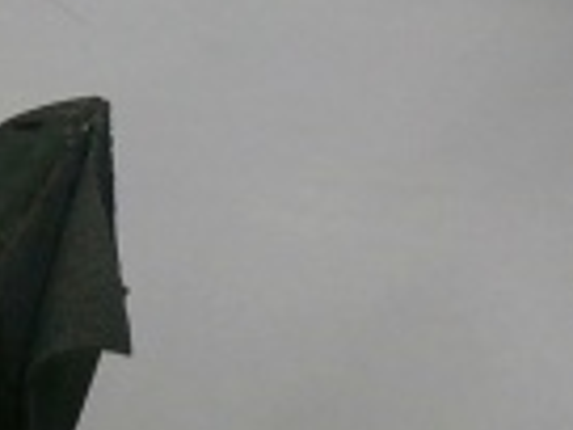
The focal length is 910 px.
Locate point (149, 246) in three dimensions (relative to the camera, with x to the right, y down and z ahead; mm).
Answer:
(-41, 10, 277)

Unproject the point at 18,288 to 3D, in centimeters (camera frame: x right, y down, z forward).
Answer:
(-2.4, 0.7, 8.1)

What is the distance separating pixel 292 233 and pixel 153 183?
0.048m

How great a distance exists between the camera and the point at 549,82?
0.335 metres

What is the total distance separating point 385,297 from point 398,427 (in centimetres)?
4.2

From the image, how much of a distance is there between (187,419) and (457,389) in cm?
7.5

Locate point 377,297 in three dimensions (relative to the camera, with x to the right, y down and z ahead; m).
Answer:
(0.027, 0.025, 0.271)

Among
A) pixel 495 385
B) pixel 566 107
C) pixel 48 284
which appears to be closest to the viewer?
pixel 48 284

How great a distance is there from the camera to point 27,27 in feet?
1.094

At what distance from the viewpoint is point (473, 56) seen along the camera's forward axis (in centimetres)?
34.0

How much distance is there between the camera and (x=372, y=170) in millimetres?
302

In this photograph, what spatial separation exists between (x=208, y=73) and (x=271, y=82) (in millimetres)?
23

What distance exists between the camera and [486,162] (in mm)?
307

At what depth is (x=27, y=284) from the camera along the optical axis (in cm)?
8.3

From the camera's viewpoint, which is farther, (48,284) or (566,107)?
(566,107)

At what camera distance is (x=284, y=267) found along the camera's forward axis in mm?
276

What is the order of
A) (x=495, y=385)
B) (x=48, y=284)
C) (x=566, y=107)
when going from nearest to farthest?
1. (x=48, y=284)
2. (x=495, y=385)
3. (x=566, y=107)

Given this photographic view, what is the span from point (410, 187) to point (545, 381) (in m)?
0.078

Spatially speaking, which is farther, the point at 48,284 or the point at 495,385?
the point at 495,385

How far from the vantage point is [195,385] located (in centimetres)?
24.9

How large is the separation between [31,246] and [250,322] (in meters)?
0.181

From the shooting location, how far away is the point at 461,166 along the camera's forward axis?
30.6 cm
